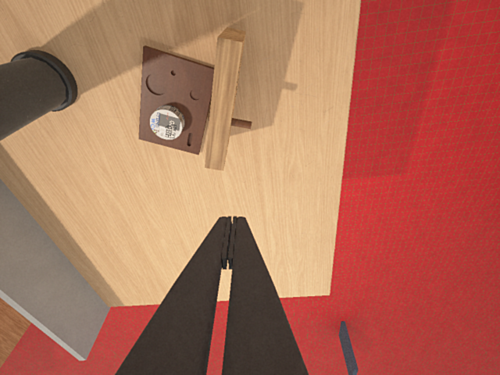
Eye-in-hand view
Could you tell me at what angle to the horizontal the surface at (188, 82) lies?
0°

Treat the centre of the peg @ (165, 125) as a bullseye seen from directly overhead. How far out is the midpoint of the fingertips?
15.9 cm

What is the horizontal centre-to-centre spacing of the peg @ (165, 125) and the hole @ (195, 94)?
6.5 cm

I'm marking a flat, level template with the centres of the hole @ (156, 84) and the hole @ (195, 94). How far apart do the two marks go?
6.2 cm

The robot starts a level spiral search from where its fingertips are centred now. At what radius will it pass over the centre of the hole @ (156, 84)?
14.8 cm

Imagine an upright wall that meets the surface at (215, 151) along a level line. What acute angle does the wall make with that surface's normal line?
0°

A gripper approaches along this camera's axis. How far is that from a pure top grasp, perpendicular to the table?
36°

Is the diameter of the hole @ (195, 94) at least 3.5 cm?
no

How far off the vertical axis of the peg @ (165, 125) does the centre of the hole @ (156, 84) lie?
5.9 cm

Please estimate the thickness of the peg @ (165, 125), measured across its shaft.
5.2 cm

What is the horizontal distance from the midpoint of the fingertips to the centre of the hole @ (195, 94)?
9.5 cm

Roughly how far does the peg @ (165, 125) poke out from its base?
2.3 cm

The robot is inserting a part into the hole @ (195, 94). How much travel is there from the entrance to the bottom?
0.3 cm

